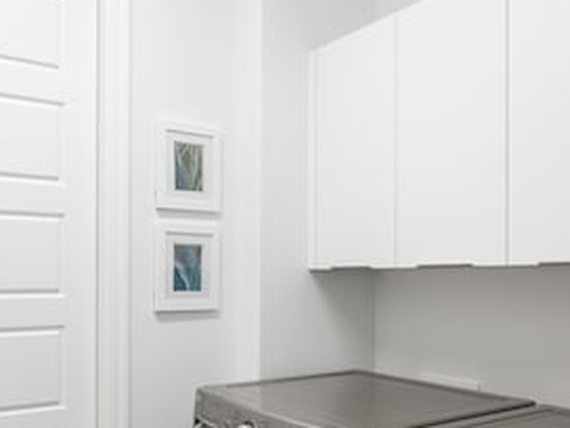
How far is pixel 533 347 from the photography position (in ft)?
6.43

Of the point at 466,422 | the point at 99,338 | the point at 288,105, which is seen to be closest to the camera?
the point at 466,422

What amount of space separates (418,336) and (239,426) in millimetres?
881

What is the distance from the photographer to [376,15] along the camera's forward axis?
8.50ft

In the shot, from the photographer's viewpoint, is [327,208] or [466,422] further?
[327,208]

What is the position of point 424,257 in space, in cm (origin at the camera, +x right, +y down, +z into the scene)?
(39, 13, 185)

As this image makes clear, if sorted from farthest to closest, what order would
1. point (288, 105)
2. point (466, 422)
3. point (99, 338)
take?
1. point (288, 105)
2. point (99, 338)
3. point (466, 422)

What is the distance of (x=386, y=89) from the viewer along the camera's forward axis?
2003mm

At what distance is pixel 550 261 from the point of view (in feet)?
5.14

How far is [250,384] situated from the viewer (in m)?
1.98

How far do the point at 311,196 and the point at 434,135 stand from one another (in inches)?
22.4

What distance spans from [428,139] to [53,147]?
1119 mm

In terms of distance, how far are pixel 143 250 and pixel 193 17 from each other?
2.70ft

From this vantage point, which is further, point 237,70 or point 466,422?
point 237,70

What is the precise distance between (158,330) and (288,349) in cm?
47

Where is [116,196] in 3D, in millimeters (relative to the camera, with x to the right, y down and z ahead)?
(-531, -53, 1941)

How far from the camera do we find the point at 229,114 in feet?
7.43

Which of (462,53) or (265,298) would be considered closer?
(462,53)

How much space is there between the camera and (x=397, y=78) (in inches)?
77.5

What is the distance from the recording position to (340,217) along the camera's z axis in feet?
7.05

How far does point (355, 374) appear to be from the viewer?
2.31 meters

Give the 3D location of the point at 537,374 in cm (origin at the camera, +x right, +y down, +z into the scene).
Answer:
(75, 49, 194)

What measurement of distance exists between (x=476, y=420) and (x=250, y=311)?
83 centimetres
